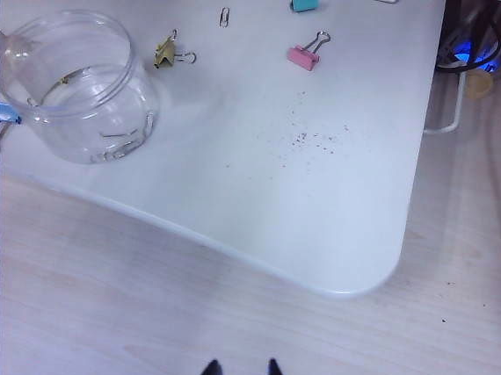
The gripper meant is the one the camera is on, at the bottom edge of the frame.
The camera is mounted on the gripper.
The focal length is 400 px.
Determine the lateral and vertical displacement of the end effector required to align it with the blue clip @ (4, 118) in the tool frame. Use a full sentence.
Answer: Move the gripper 23.2 cm to the left and 2.9 cm down.
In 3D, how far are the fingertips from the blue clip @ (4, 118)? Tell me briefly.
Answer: The gap is 35.0 cm.
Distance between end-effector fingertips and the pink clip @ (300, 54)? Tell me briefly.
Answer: Estimated at 32.6 cm.
